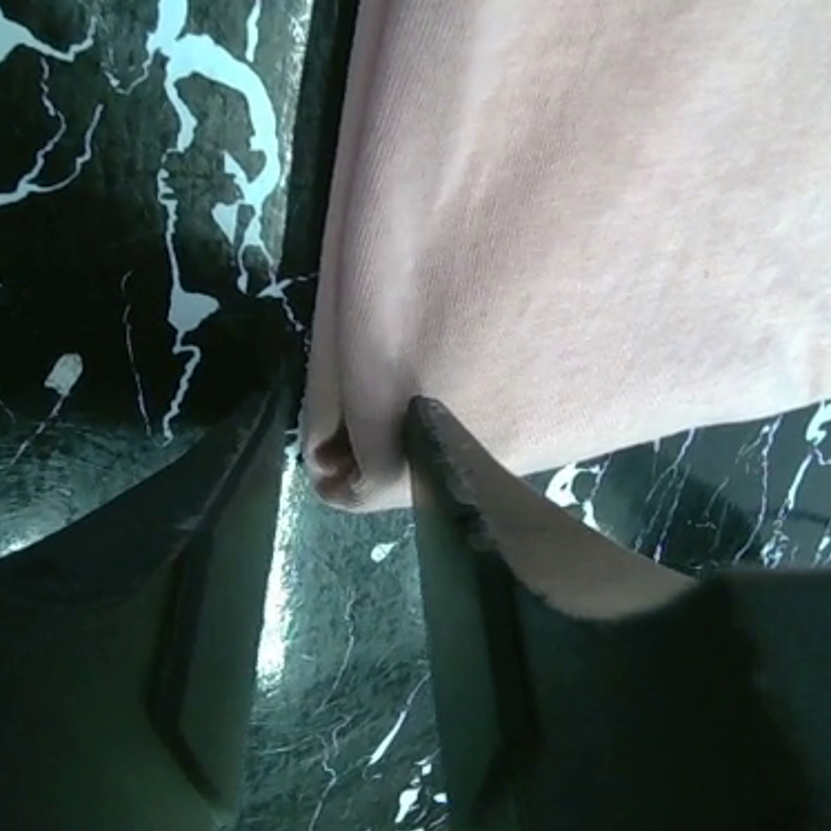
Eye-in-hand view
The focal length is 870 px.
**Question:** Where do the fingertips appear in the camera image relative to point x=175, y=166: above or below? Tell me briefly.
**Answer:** The fingertips appear below point x=175, y=166 in the camera image.

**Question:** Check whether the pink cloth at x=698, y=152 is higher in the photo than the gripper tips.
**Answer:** Yes.

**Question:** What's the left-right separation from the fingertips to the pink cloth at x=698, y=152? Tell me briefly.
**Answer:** Should be 6.4 centimetres right.

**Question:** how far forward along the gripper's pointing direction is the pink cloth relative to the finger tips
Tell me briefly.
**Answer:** The pink cloth: 4.1 centimetres.

